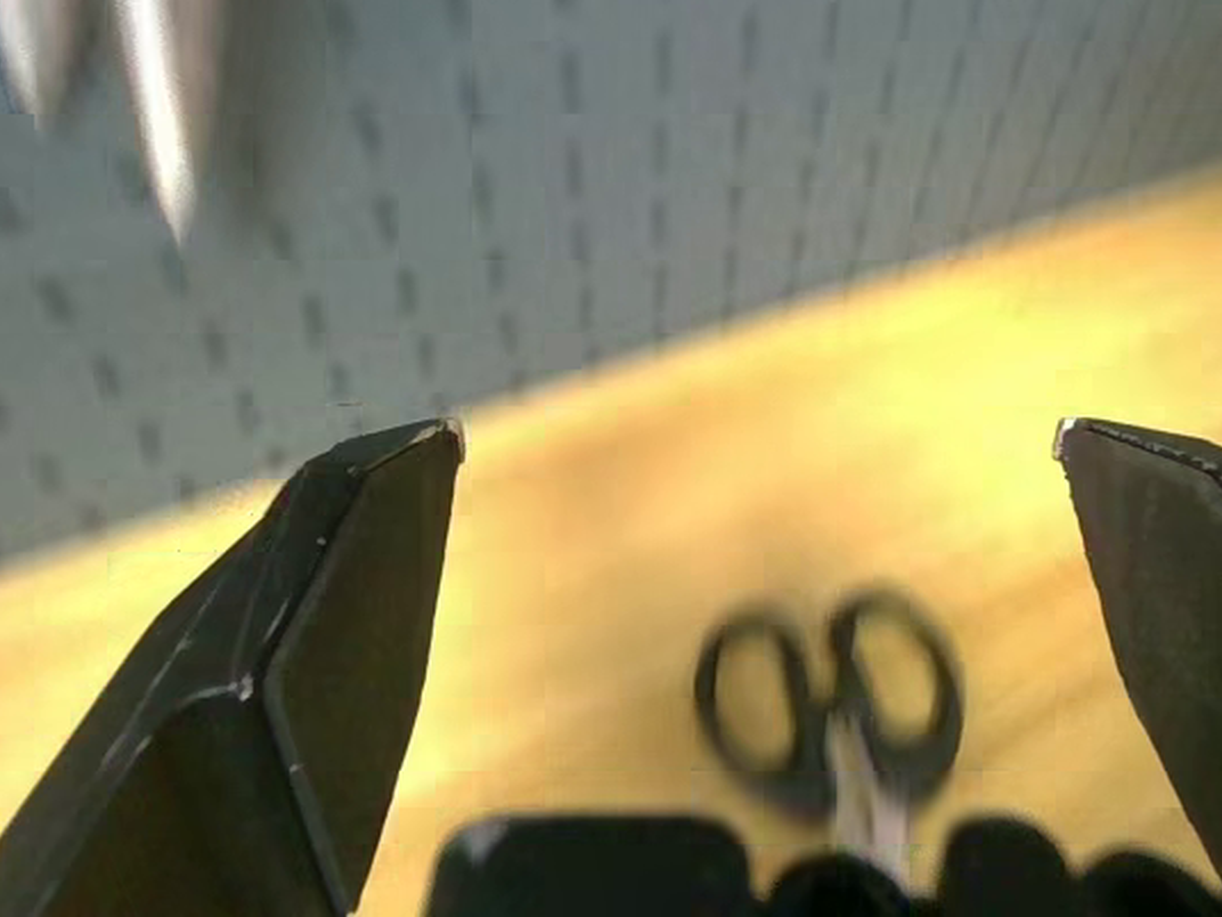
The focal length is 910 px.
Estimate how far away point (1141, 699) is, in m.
0.090
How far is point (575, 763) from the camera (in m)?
0.212
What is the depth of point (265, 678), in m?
0.061
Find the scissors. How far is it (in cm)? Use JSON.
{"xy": [844, 769], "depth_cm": 21.2}
